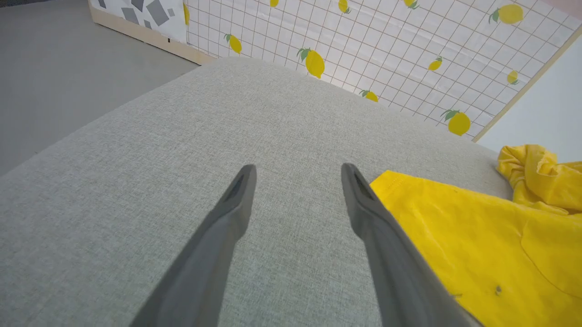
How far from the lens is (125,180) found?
6.87 inches

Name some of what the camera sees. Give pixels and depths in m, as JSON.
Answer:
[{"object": "lemon-patterned panel", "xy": [386, 45], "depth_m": 0.758}]

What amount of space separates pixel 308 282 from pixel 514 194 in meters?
0.287

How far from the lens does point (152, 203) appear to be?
16.4 centimetres

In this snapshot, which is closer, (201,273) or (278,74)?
(201,273)

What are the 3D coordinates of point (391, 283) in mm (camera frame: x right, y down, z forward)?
(30, 38, 65)

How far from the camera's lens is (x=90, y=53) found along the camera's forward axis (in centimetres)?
93.5

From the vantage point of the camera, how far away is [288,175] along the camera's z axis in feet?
0.679

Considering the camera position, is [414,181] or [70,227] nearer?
[70,227]

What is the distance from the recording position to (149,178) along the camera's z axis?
180mm

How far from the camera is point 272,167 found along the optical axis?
0.692ft

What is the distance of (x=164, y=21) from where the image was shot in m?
0.959

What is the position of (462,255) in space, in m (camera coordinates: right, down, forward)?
(0.146, 0.085, 0.182)

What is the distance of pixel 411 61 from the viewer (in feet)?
2.509

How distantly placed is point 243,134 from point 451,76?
0.830m

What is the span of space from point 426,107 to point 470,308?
2.752 ft

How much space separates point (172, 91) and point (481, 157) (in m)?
0.453

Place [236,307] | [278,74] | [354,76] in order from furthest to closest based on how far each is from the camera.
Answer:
[354,76], [278,74], [236,307]
